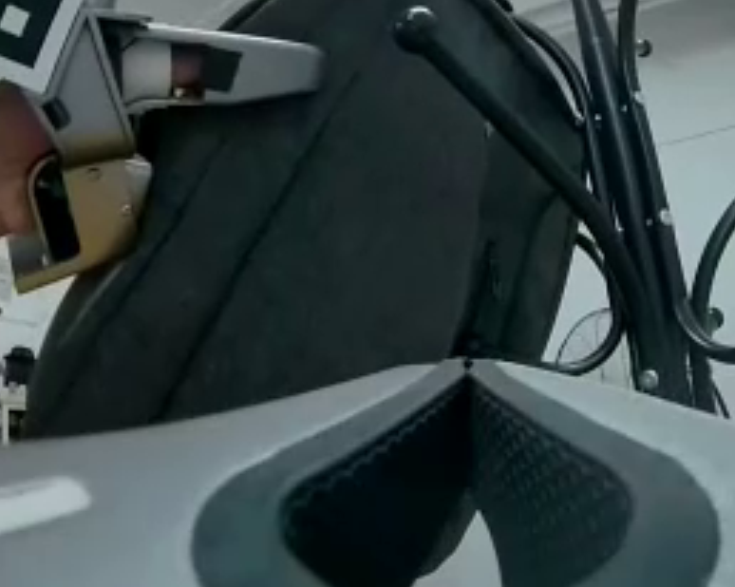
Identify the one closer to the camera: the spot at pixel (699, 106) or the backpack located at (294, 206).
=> The backpack located at (294, 206)
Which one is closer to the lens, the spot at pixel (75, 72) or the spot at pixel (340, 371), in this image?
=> The spot at pixel (75, 72)
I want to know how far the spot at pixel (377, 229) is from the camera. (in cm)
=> Approximately 24.5 cm
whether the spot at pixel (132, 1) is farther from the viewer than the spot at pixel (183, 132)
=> Yes
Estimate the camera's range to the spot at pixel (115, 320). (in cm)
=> Approximately 19.8 cm
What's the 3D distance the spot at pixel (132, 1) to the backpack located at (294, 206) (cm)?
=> Approximately 335.4 cm
